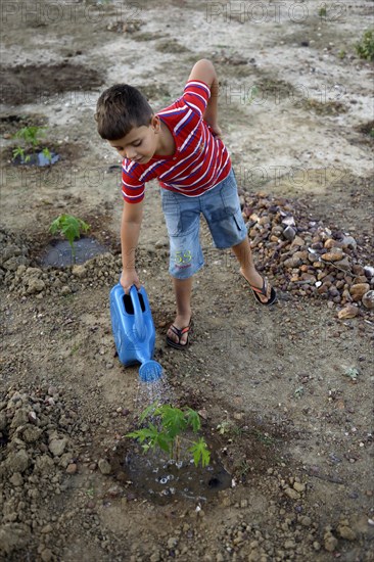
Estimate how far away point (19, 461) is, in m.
2.633
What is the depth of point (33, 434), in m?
2.748
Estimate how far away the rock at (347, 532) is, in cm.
243.4
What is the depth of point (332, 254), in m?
3.756
